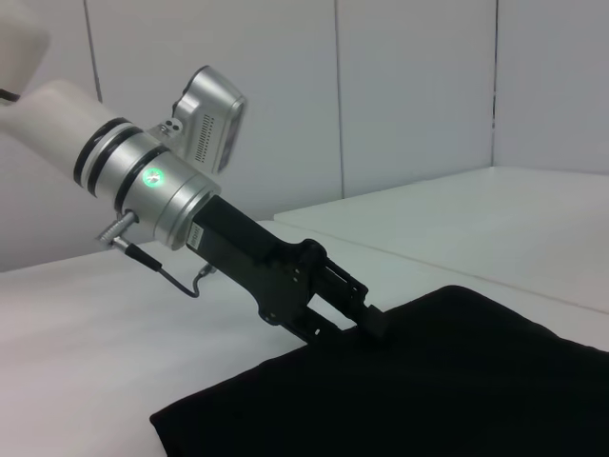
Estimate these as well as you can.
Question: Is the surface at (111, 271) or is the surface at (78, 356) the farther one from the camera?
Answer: the surface at (111, 271)

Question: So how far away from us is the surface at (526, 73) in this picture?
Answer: 45.6 in

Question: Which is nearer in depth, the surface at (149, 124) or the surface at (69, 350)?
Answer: the surface at (69, 350)

